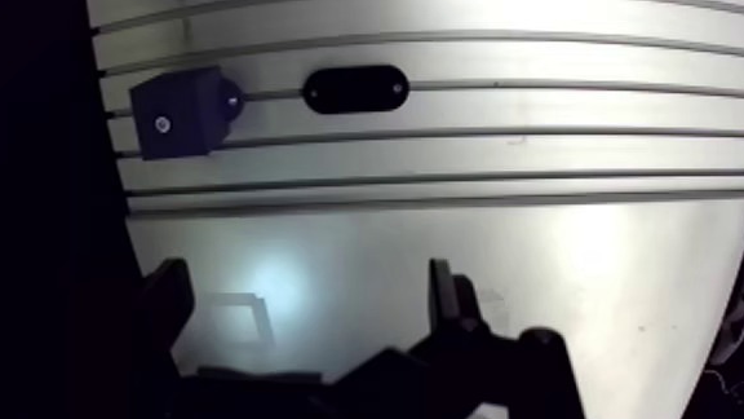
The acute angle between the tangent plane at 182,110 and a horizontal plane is 1°.
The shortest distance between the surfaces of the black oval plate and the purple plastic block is 7 centimeters.
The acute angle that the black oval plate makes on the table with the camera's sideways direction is 1°.
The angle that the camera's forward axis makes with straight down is 23°.
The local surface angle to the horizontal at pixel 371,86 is 8°.
